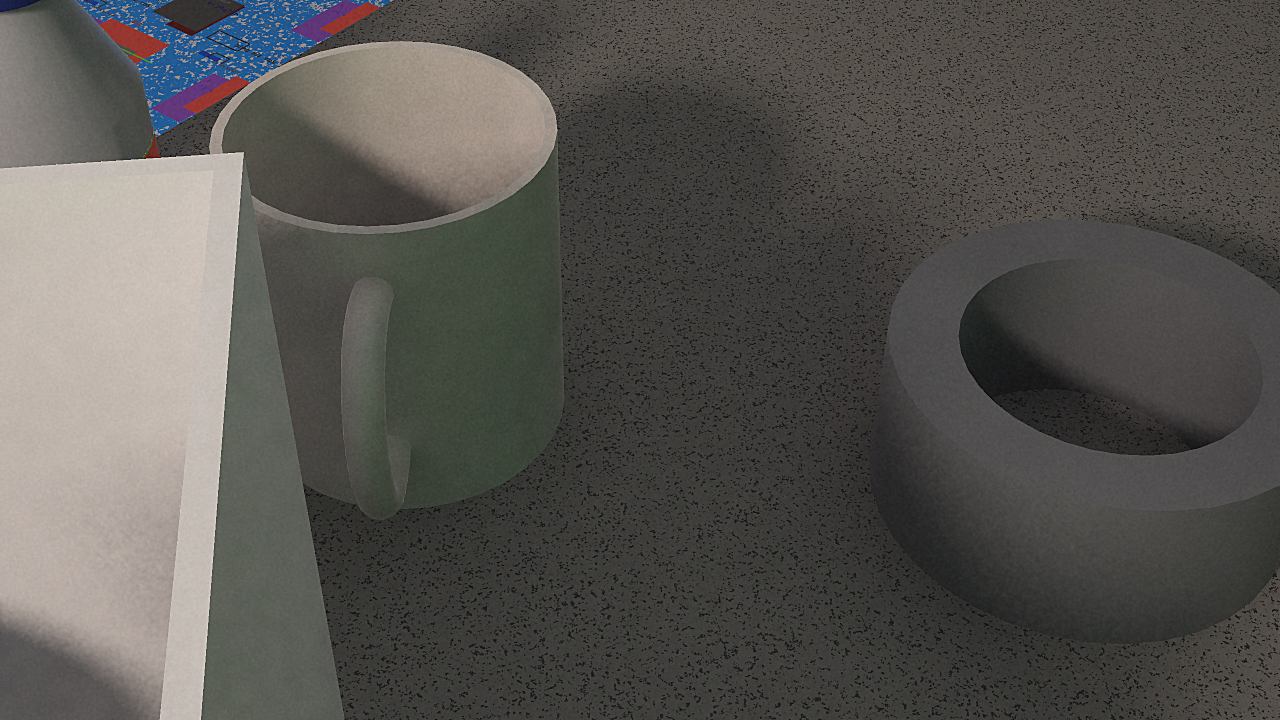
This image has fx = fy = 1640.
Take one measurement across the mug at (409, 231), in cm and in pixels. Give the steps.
Actual size ≈ 12.5 cm
Opposite edges: (357, 44), (483, 492)
Apparent size = sqrt((483 - 357)^2 + (492 - 44)^2) = 465 px
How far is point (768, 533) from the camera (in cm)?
43.5
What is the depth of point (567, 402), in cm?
47.2
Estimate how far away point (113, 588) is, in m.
0.317
